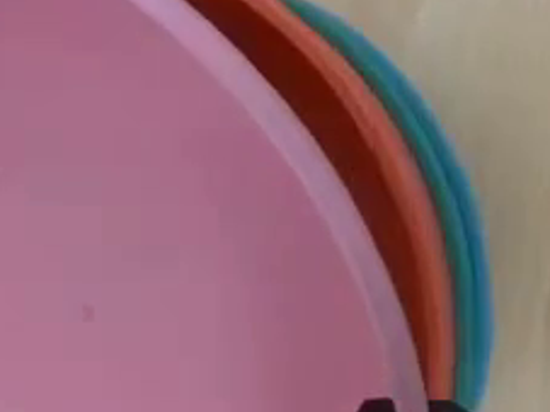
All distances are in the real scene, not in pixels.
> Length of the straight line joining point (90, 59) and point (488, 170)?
146 millimetres
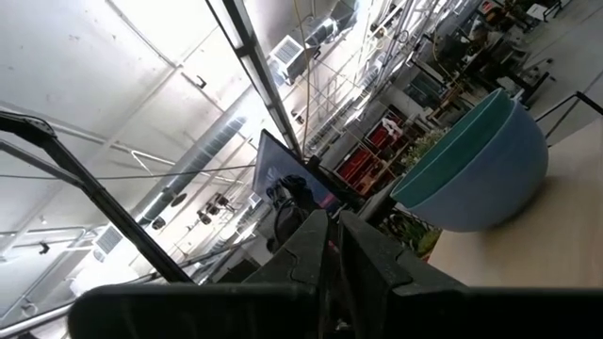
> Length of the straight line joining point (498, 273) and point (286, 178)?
601 millimetres
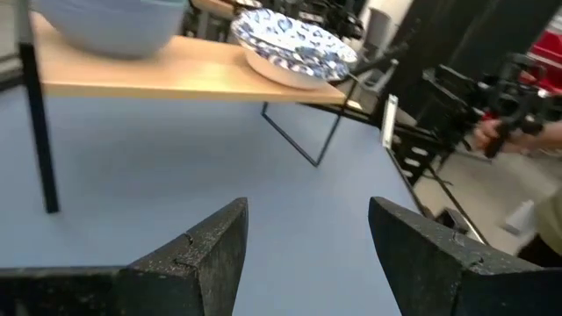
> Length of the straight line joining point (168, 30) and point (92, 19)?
73 millimetres
